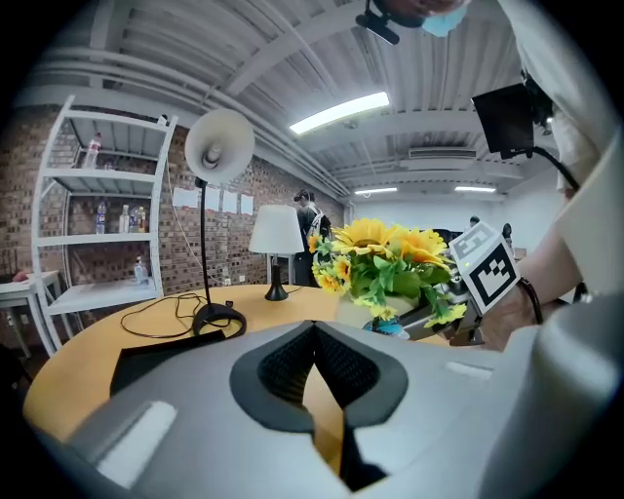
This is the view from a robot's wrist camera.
Check: the thin-stemmed lamp located at 219,145 nearer than 7 inches to camera? Write 1 for yes and 0 for no.
0
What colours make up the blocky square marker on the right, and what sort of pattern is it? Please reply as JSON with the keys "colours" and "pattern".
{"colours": ["black", "white"], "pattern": "blocky square fiducial-style marker"}
Can you measure the thin-stemmed lamp located at 219,145 to the brick wall located at 186,254 in inches?
approximately 66.7 inches
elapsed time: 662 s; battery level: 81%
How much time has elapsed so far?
The elapsed time is 662 seconds.
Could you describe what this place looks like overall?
This is an indoor workspace with a rounded wooden-topped table in front, holding lamps and a bunch of artificial-looking yellow flowers. A white shelving unit with bottles stands by a brick wall, under a pale ceiling with bright strip lights. A gripper fills the foreground, and a person's arm is visible on the right.
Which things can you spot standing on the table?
Two lamps and yellow flowers
From the viewpoint of this shot, is the small table lamp located at 275,231 under 11 inches away? Write 1 for yes and 0 for no.
0
Find the depth of the brick wall located at 186,254. Report lengths in inches.
approximately 54.8 inches
